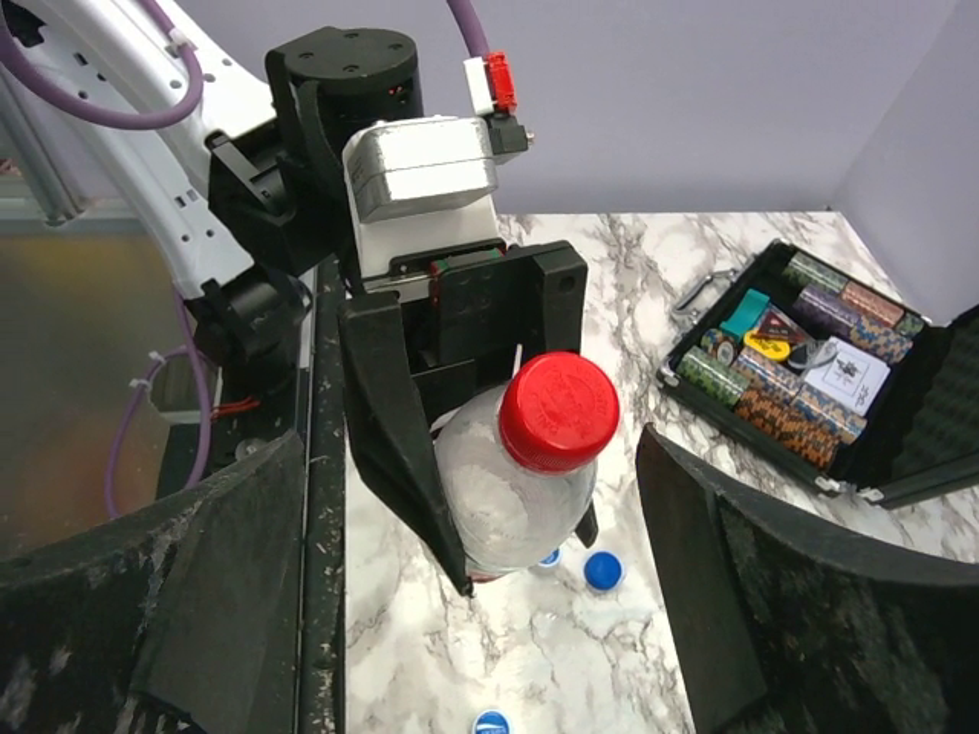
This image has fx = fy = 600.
How far must I push the gripper forward so the fingertips line up with the bottle seen at (517, 450) in cm?
=> Still 0.9 cm.
Lateral offset direction of the bottle seen at (517, 450) relative to the TCP: left or right?
=> Right!
How far in the gripper's pointing direction does the red cap seen at (559, 412) lie beyond the fingertips in cm?
=> 1.3 cm ahead.
Distance of the blue cap seen at (603, 569) from the gripper fingertips in cm?
=> Around 39.6 cm to the blue cap seen at (603, 569).
Looking at the image, how far left or right of the fingertips is the red cap seen at (559, 412) in cm?
=> Around 2.4 cm right.
